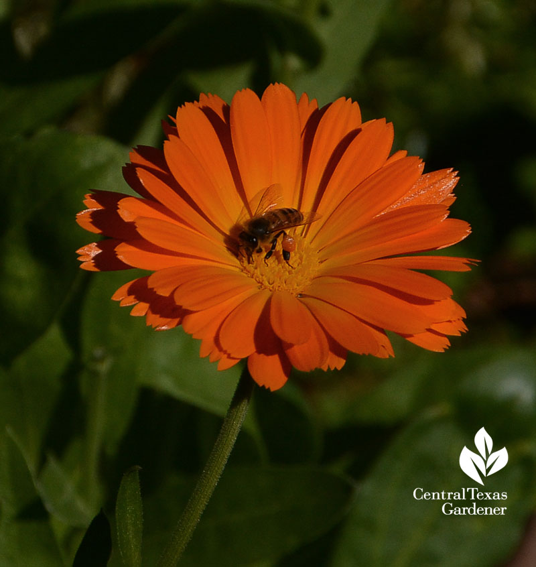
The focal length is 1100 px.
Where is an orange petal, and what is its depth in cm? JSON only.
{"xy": [398, 236], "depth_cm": 17.0}
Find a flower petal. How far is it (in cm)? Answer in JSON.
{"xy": [394, 279], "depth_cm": 16.3}
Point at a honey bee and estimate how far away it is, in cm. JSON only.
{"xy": [272, 225], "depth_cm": 19.3}
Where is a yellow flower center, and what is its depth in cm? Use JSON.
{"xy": [281, 268], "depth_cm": 19.3}
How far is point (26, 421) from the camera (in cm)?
22.5
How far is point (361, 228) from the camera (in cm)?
18.2
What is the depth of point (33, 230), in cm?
20.7
